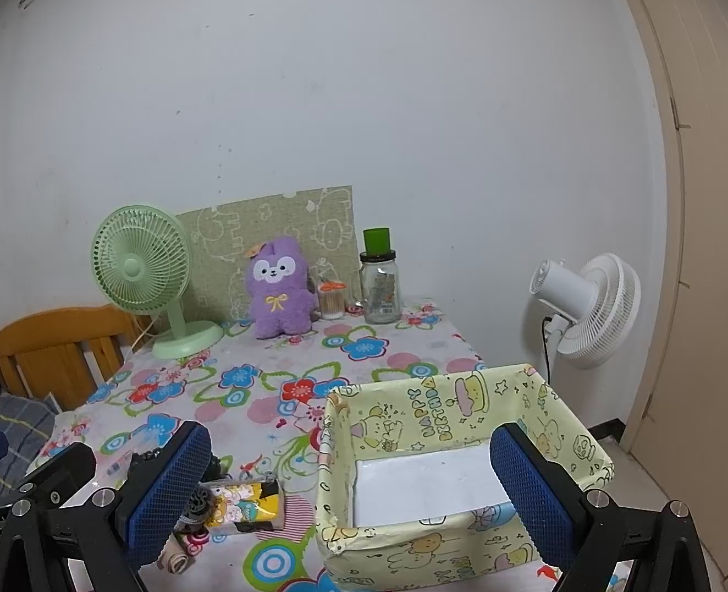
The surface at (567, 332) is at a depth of 71 centimetres.
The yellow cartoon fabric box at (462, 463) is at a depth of 29 centimetres.
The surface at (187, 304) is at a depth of 77 centimetres.
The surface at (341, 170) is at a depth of 72 centimetres.
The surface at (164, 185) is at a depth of 68 centimetres.
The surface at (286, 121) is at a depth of 68 centimetres.
